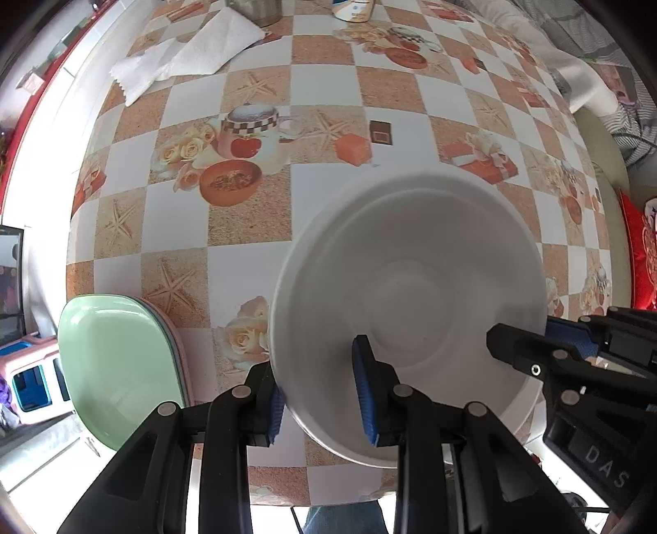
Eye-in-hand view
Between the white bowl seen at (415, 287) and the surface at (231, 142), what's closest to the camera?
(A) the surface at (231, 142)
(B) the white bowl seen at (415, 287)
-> (B) the white bowl seen at (415, 287)
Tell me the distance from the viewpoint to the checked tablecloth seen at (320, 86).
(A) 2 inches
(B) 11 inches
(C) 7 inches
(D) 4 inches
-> (C) 7 inches
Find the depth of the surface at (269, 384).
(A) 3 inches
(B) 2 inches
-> (A) 3 inches
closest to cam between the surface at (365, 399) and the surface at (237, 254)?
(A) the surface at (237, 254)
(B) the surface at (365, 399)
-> (B) the surface at (365, 399)
